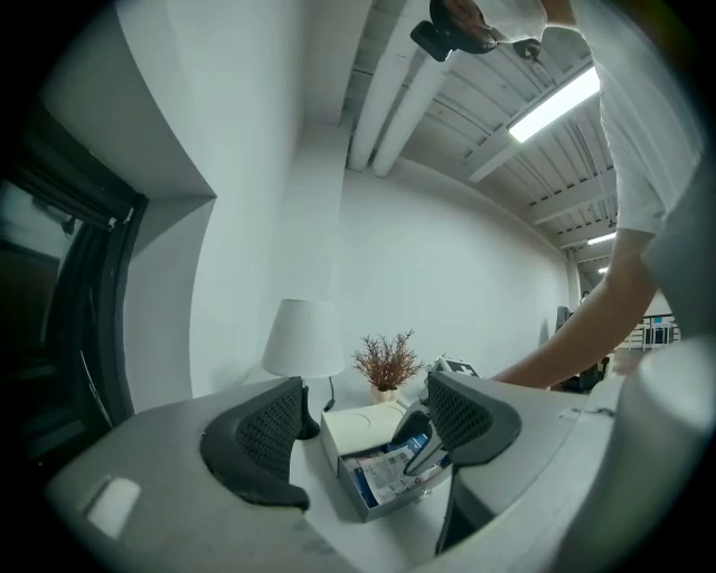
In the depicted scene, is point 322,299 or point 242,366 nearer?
point 242,366

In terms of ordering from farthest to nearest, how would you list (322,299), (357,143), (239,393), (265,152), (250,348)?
1. (357,143)
2. (322,299)
3. (250,348)
4. (265,152)
5. (239,393)

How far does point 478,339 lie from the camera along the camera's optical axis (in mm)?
1483

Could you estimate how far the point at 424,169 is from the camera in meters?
1.46

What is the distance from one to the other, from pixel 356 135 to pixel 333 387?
1651mm

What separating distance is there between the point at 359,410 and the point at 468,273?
1.64 metres

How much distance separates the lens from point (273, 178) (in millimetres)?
736

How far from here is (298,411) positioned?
0.08 meters

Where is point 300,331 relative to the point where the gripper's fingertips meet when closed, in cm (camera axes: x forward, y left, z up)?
(23.4, 13.5, -4.0)

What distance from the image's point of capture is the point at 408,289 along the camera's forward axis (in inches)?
53.18

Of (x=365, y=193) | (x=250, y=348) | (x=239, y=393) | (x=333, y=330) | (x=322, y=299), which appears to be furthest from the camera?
(x=365, y=193)

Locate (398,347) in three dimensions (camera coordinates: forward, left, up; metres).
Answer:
(0.558, -0.135, -0.206)

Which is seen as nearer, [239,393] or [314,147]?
[239,393]

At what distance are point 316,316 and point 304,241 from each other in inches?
29.66

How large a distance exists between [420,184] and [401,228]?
0.61m

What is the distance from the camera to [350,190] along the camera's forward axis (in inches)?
52.11

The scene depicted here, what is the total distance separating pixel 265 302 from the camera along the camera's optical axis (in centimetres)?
88.6

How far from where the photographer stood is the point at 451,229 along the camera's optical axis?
1.52 m

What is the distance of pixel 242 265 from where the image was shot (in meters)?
0.58

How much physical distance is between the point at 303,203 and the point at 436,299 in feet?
4.26

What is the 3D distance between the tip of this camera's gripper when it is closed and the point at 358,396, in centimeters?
61.6

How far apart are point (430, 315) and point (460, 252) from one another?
0.73m

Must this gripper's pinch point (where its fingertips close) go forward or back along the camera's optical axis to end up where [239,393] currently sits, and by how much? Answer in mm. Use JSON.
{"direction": "back", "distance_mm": 53}

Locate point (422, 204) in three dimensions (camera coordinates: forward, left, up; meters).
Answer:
(1.474, -0.601, 0.810)

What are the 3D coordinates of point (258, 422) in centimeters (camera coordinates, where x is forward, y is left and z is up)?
(4.9, 3.9, -5.1)

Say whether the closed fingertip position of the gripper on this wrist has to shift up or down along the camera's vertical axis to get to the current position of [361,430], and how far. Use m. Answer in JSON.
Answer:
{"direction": "down", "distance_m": 0.263}

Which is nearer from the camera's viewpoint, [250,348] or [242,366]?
[242,366]
